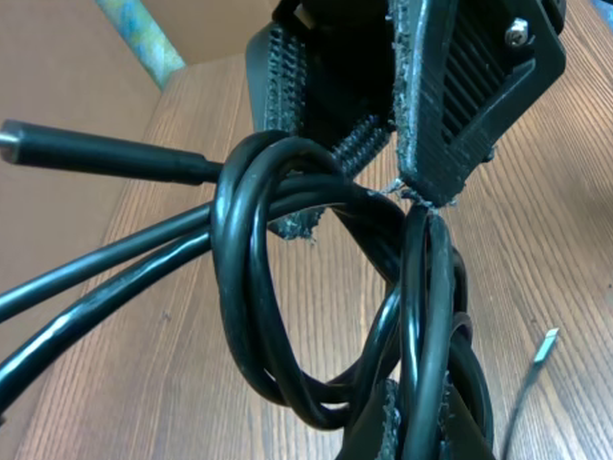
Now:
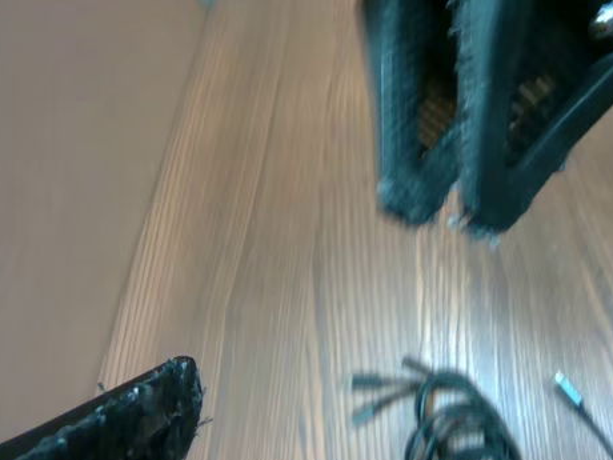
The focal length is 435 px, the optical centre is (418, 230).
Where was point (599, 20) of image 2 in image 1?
moved
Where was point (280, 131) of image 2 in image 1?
hidden
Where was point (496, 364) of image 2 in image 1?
hidden
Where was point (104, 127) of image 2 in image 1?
[43, 199]
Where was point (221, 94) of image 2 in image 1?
hidden
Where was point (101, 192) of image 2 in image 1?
[34, 265]
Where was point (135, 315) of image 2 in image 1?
[61, 395]
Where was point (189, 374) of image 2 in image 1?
on the gripper
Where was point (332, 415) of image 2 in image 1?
out of view
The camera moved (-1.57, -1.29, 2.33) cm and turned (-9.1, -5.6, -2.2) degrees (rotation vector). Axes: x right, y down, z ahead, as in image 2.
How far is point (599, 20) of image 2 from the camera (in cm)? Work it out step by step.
Same point in image 1: it moved, so can't triangulate
Depth by eye ≈ 11.5 cm
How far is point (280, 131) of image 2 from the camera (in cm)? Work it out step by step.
Same point in image 1: hidden, so can't triangulate
Depth by eye ≈ 59.7 cm
